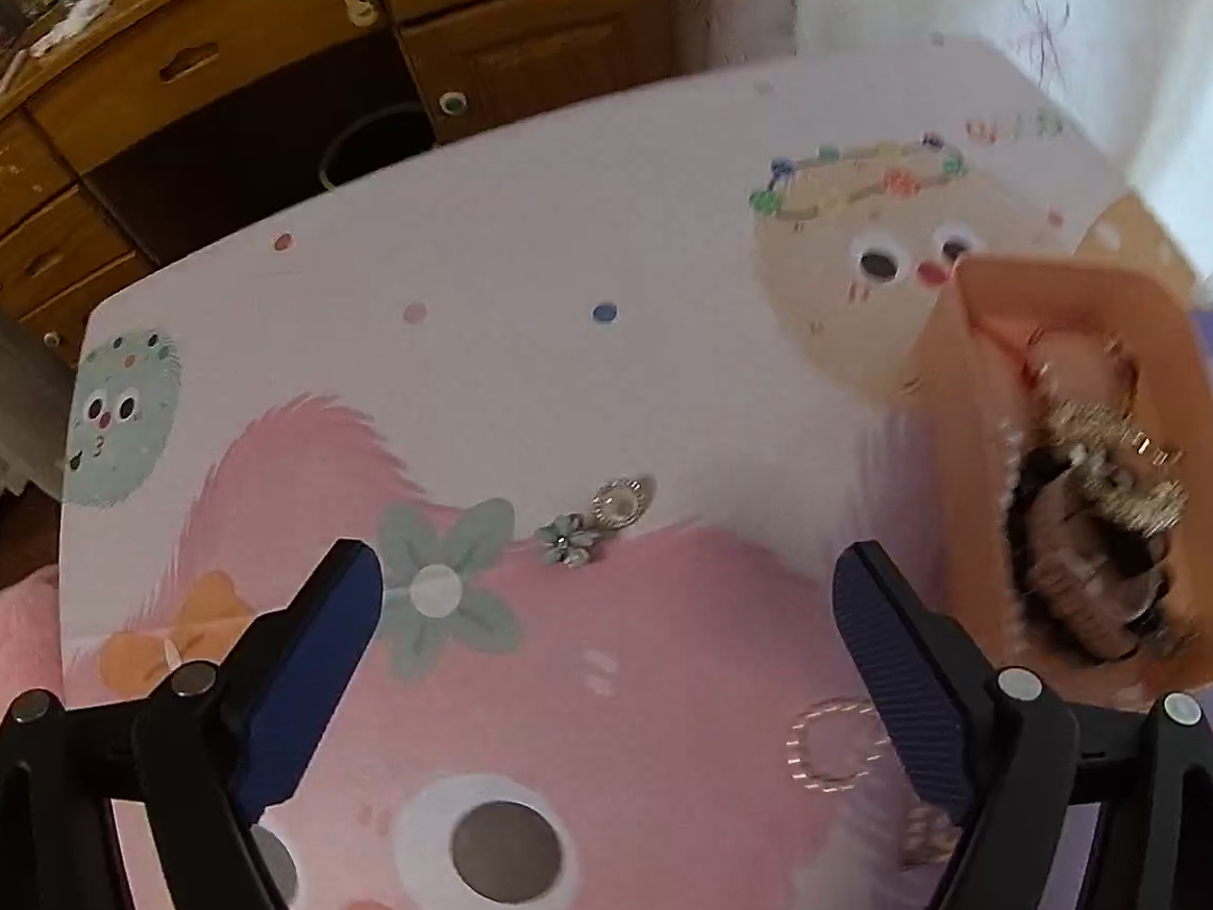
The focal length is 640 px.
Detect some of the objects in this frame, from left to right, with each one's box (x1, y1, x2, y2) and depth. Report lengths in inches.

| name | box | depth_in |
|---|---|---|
| silver flower jewelry | [534, 477, 653, 567] | 9.3 |
| gold bracelet | [1047, 402, 1187, 539] | 7.8 |

